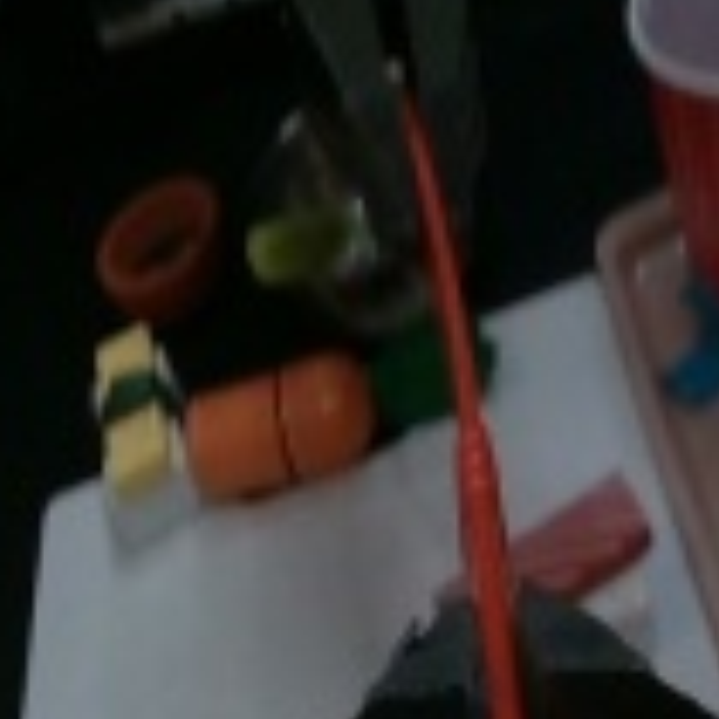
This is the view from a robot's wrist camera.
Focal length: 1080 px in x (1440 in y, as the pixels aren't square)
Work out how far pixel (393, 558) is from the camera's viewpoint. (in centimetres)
I'd estimate 44 cm.

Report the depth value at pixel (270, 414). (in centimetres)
46 cm, roughly.

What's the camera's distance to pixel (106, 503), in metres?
Approximately 0.48 m.

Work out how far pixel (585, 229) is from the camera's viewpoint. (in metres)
I'd estimate 0.52 m.

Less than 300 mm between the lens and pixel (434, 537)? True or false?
False.

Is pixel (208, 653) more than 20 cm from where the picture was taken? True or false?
True.

